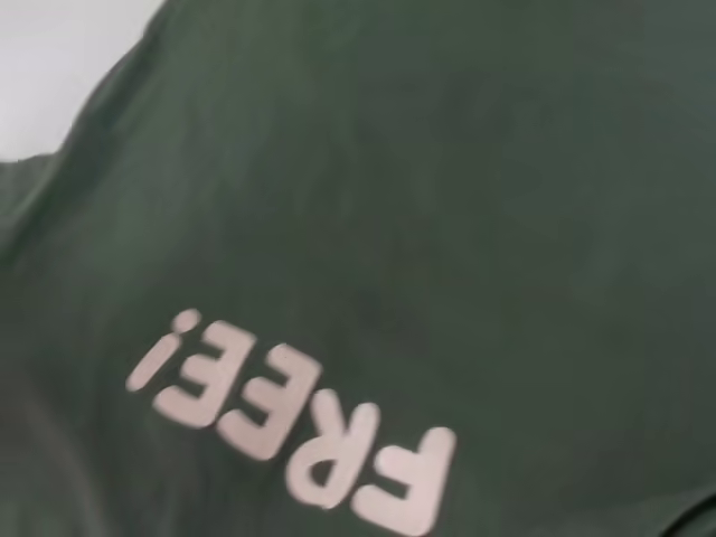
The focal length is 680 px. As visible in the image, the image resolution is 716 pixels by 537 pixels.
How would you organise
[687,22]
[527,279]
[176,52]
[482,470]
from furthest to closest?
[176,52] > [687,22] > [527,279] > [482,470]

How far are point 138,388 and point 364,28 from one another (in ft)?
0.874

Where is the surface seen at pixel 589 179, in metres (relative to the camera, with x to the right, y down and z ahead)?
(0.113, -0.046, 0.342)

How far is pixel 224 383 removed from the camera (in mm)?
344

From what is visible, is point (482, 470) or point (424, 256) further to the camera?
point (424, 256)

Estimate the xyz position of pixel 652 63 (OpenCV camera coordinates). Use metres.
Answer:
(0.155, -0.112, 0.367)

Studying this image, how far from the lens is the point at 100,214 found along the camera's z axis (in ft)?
1.404

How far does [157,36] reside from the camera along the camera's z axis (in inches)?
19.96

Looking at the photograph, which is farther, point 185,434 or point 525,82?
point 525,82

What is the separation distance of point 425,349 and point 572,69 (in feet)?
0.601

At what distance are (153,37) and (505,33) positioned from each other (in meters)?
0.261

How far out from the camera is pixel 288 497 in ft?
1.001

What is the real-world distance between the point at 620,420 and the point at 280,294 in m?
0.176

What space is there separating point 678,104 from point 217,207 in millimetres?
258

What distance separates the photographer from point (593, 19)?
1.296 ft

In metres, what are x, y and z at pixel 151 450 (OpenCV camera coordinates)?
(-0.105, 0.088, 0.337)

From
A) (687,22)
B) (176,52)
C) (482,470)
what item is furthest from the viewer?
(176,52)

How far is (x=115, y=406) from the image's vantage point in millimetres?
355

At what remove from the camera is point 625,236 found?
321 mm

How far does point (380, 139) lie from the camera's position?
39.5 cm

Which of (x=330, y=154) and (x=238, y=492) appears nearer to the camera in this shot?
(x=238, y=492)

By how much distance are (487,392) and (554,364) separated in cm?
3.2

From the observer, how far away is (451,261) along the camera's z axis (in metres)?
0.341
